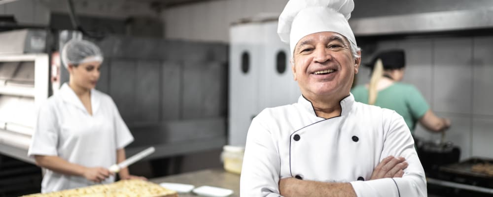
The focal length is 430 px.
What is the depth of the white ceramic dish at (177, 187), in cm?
186.2
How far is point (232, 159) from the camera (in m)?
2.156
